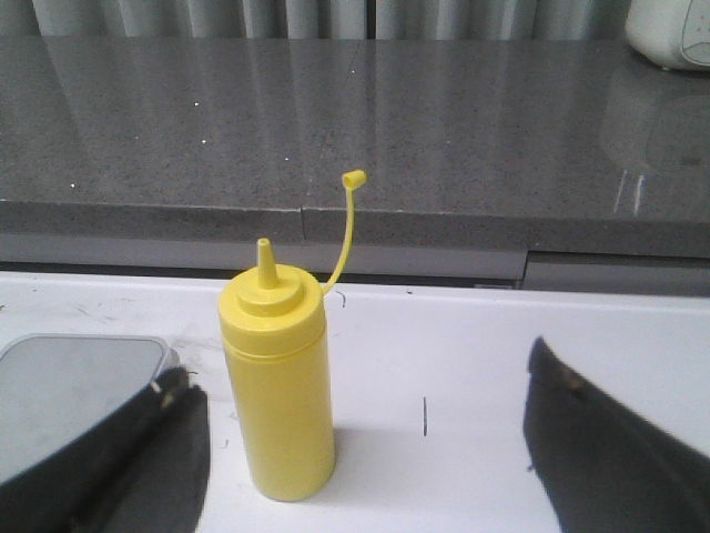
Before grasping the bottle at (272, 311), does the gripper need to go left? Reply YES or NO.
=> YES
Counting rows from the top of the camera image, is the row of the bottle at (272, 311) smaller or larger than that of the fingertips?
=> smaller
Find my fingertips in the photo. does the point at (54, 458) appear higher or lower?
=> lower
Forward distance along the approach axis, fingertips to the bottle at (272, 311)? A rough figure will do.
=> ~7 inches
